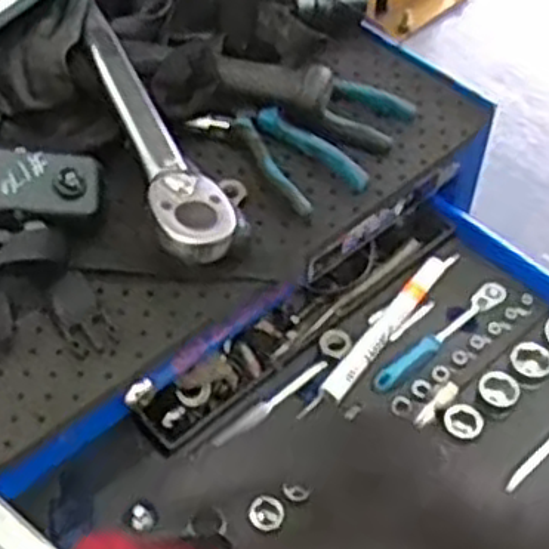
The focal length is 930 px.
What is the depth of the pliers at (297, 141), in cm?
63.4
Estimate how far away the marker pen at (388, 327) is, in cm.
64.9
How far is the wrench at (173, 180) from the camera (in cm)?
59.7
